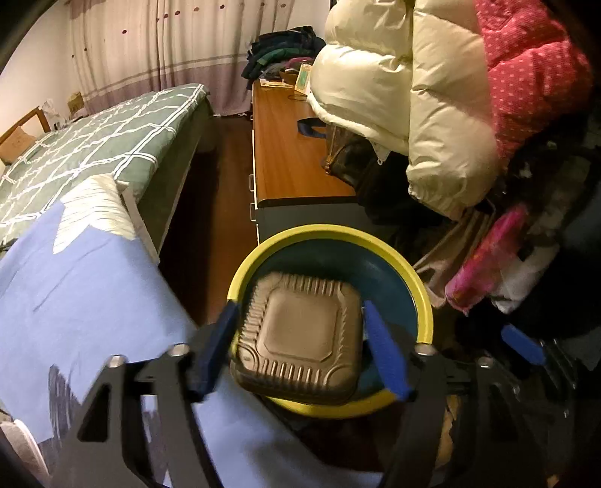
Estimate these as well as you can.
The Euclidean distance from the wooden cabinet near (x=286, y=150) to the brown ribbed square food container near (x=301, y=334) measures 684 mm.
The wooden cabinet near (x=286, y=150) lies at roughly 688 mm from the camera.
Going straight from point (x=139, y=189) to point (x=331, y=141) covers 611 mm.
